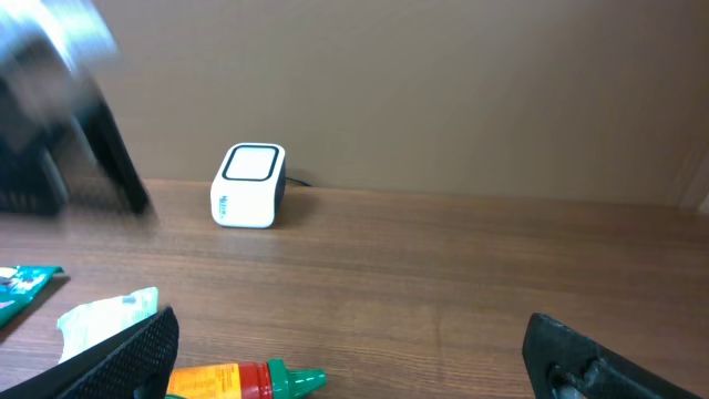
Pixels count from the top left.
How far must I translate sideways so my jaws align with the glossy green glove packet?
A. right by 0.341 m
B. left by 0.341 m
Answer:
B
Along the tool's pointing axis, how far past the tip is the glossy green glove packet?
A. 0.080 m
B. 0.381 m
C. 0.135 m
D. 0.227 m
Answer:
D
